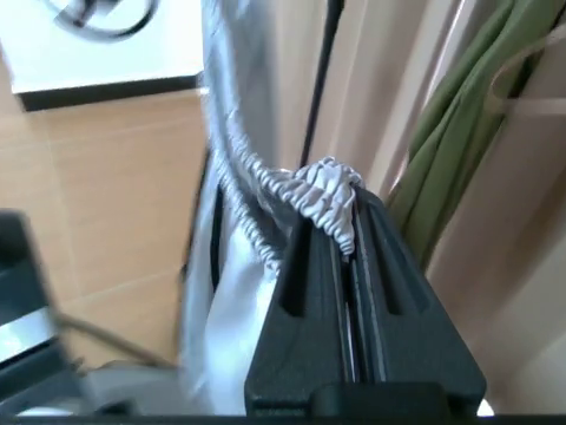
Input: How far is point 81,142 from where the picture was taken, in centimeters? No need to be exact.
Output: roughly 167 centimeters
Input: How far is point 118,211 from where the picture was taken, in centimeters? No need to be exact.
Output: roughly 142 centimeters
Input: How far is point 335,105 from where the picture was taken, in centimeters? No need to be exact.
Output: roughly 100 centimeters
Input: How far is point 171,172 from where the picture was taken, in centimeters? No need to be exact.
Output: roughly 155 centimeters
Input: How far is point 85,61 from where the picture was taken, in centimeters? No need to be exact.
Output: roughly 180 centimeters
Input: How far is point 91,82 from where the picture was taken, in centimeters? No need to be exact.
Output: roughly 186 centimeters
